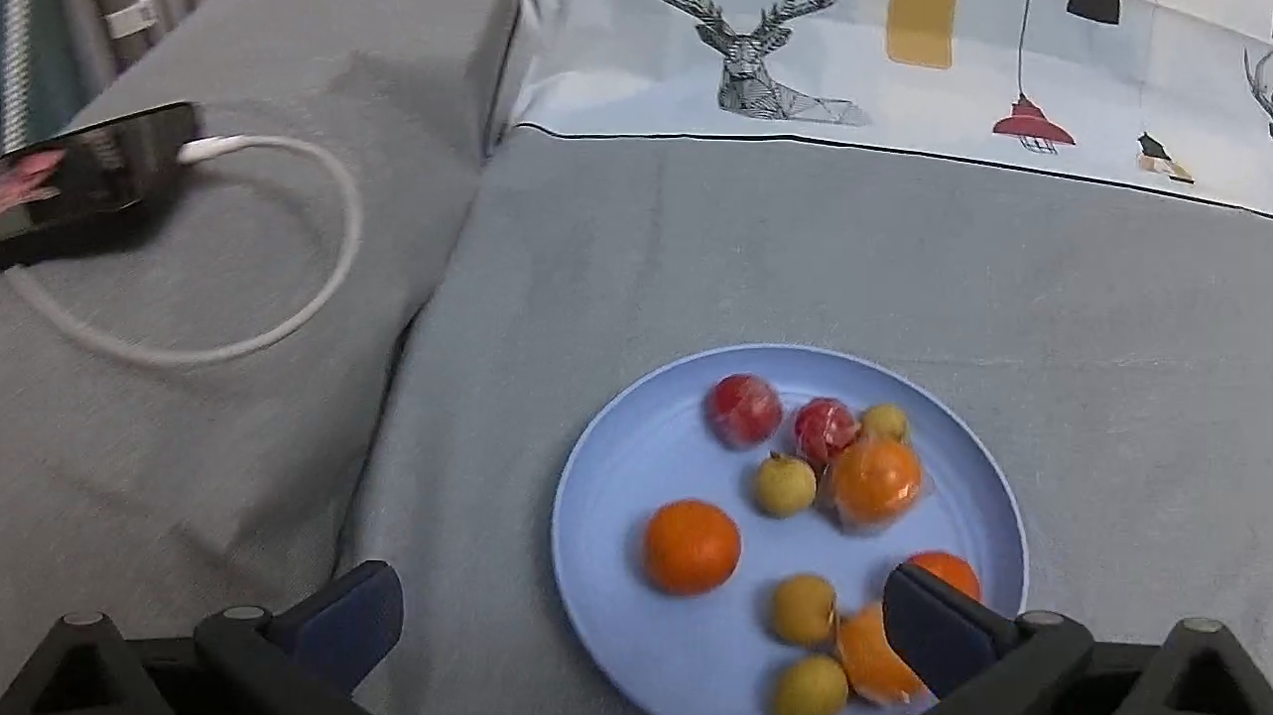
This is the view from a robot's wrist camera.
Can you estimate how wide the orange at (693, 547) actually is? [m] Number only.
0.039

From this vantage point, how far off is the orange at (693, 547)? [m] Number only.
0.274

Report the depth value at the bed at (1114, 364). [m] Number only.
0.383

How far are the bed at (1114, 364) and the orange at (693, 547) from each other? [m] Number only.
0.295

